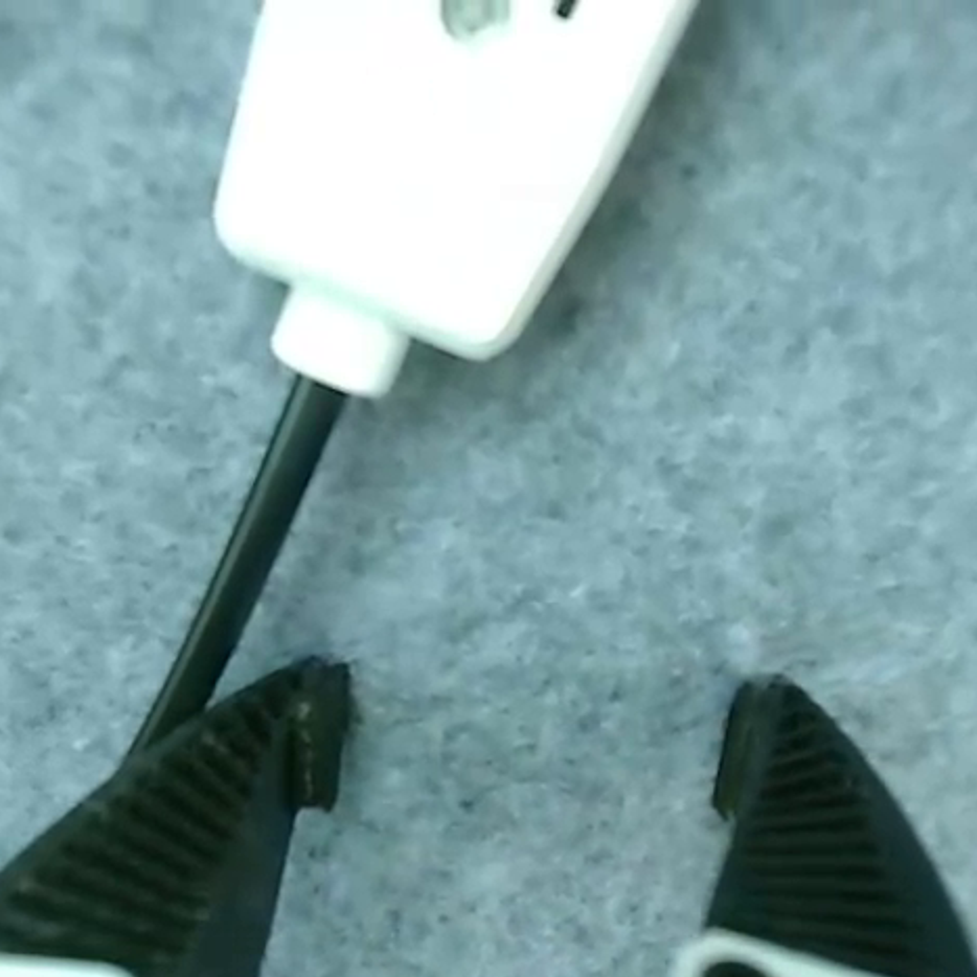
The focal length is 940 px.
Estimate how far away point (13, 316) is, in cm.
13.5
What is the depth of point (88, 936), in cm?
8.2
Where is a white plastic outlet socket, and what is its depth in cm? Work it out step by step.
Position in the image: (429, 170)
Opposite edges: (218, 196), (599, 196)
Apparent size = 599 - 218 = 381 px
True size ≈ 4.1 cm
Depth = focal length × true size / apparent size = 940 × 4.1 / 381 = 10.1 cm
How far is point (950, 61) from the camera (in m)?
0.12
